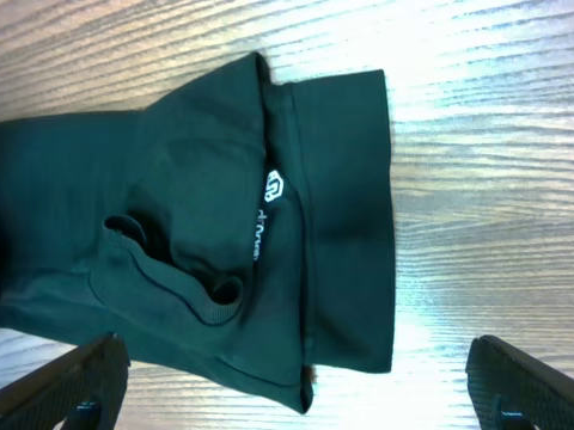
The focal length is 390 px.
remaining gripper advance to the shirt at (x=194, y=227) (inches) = 5
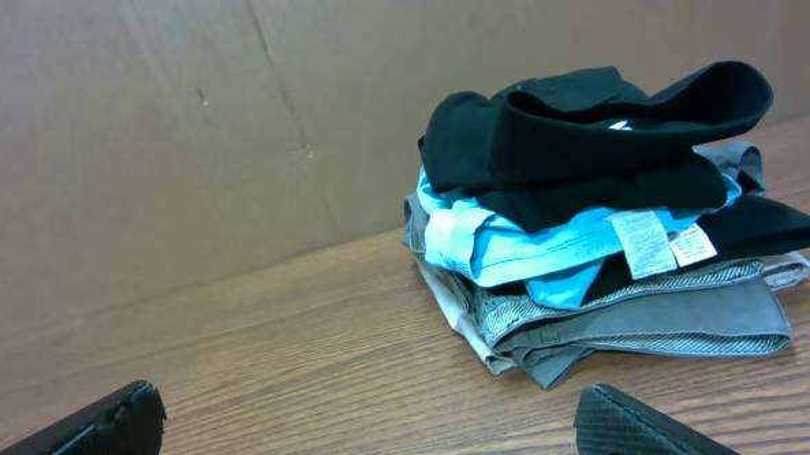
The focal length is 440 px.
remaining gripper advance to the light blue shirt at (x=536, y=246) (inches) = 8
